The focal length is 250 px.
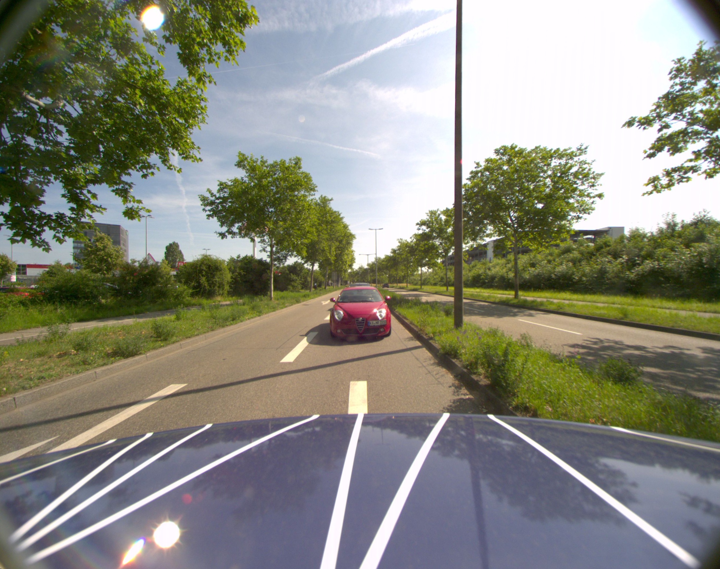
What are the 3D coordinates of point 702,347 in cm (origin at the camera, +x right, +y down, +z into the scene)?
(889, 158, 660)

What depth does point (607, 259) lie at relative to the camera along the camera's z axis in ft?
85.6

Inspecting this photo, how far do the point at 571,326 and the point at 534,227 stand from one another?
813 cm

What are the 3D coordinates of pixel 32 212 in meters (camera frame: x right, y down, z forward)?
(-7.81, -1.76, 6.01)

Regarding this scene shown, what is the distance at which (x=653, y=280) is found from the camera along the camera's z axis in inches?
750

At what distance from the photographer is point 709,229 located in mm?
18959

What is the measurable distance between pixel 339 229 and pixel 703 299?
29732 mm

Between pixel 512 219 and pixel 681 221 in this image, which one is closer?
pixel 512 219

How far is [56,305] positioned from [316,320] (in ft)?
39.5

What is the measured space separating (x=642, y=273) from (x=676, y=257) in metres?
1.99

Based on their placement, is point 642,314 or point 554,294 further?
point 554,294

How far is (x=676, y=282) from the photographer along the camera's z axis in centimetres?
1794

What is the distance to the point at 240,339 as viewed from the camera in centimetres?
797

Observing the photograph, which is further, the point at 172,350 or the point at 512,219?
the point at 512,219

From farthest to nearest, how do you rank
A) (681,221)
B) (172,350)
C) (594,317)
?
(681,221) > (594,317) > (172,350)

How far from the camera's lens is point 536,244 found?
63.3 ft

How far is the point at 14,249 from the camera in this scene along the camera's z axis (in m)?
5.98

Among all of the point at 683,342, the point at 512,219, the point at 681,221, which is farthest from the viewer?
the point at 681,221

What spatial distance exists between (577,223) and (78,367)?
2481 centimetres

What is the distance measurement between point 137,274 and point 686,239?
4050 centimetres

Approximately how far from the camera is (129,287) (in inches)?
605

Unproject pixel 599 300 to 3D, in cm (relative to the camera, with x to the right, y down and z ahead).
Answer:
(1772, 97, 1880)

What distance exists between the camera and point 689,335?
7.40 m
